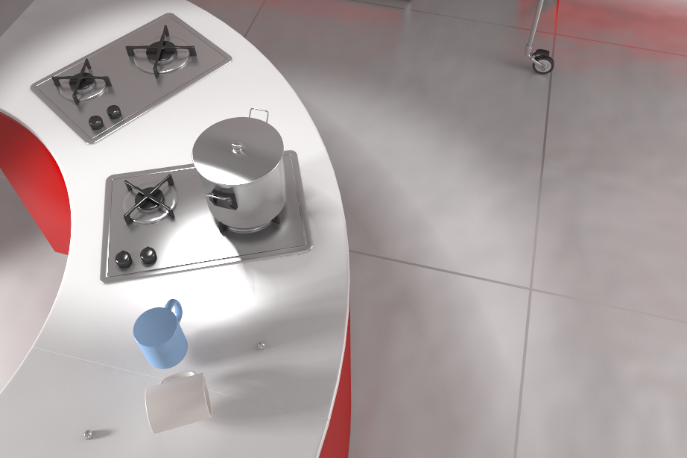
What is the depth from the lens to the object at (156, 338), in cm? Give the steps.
Edges: (151, 308), (177, 364)
Real size parallel to the image plane ~ 11.8 cm
Size in the image = sqrt((177 - 151)**2 + (364 - 308)**2) = 62 px
Focal length ~ 660 px
Distance = focal length * real size / size in the image = 660 * 11.8 / 62 = 125.6 cm
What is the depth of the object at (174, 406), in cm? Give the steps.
Edges: (146, 409), (208, 391)
Real size parallel to the image plane ~ 11.7 cm
Size in the image = sqrt((208 - 146)**2 + (409 - 391)**2) = 65 px
Distance = focal length * real size / size in the image = 660 * 11.7 / 65 = 118.8 cm
